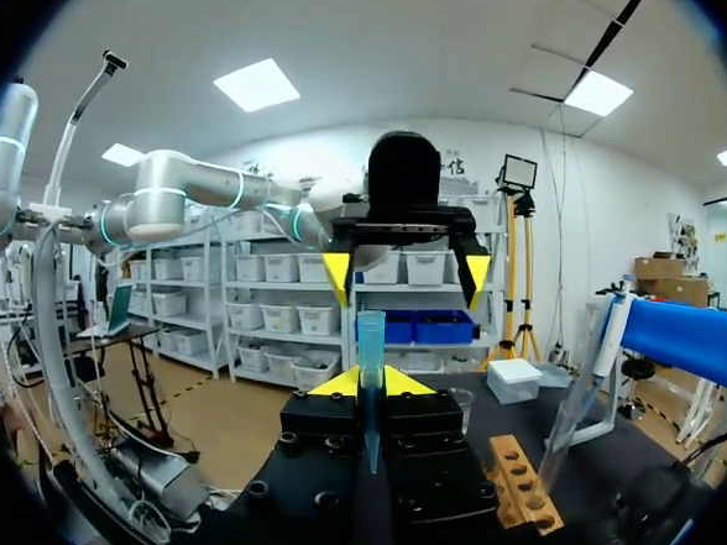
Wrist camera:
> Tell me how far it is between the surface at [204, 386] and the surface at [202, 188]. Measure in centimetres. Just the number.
223
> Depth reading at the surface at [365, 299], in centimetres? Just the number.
245
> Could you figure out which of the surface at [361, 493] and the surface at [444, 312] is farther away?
surface at [444, 312]
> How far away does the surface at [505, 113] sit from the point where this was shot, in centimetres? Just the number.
198
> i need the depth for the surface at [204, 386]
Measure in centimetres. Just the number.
194
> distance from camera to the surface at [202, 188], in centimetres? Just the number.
47
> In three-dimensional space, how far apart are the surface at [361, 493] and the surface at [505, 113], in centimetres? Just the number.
294
